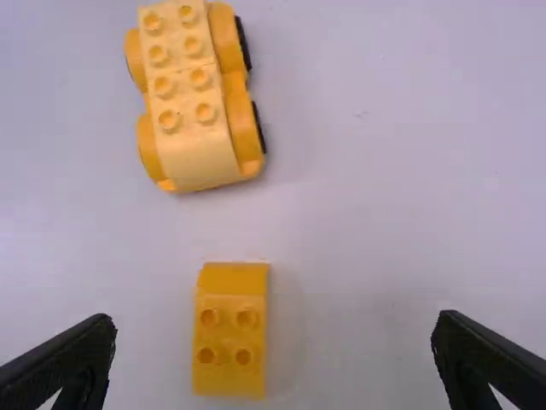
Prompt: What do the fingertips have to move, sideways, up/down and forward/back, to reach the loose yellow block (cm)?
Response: Left by 1.9 cm, then down by 4.1 cm, then forward by 3.3 cm

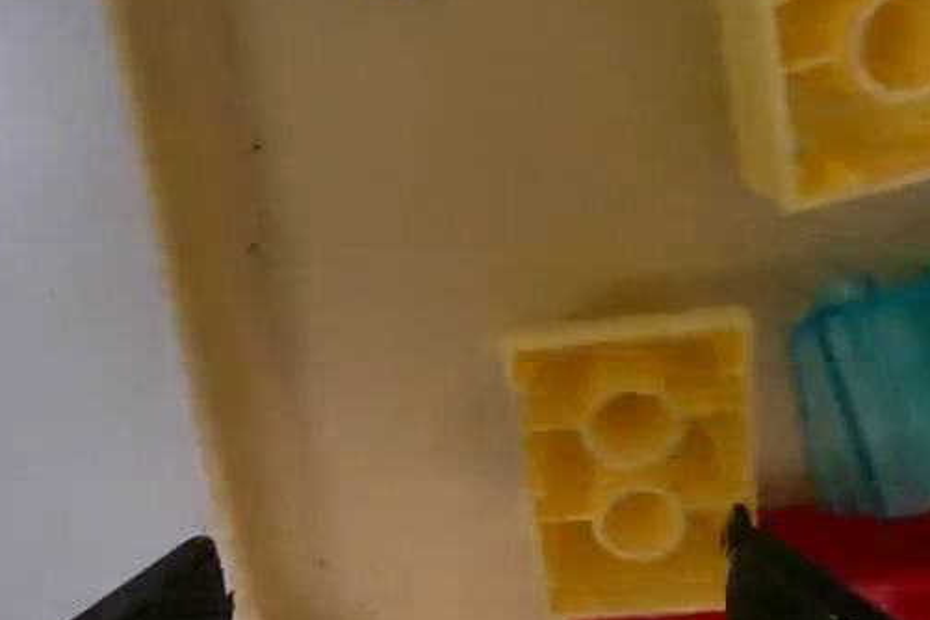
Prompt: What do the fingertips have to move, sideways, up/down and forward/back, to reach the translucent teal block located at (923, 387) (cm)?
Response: Right by 6.5 cm, then up by 1.6 cm, then forward by 2.0 cm

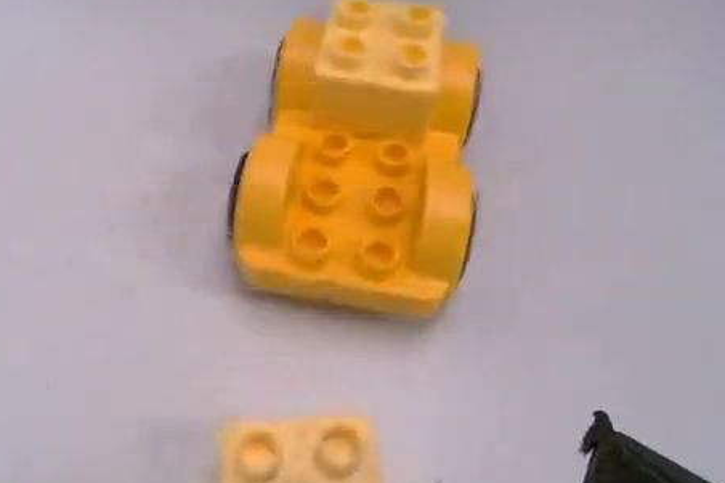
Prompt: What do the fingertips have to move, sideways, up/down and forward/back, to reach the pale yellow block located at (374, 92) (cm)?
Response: Right by 2.4 cm, then up by 3.6 cm, then forward by 9.1 cm

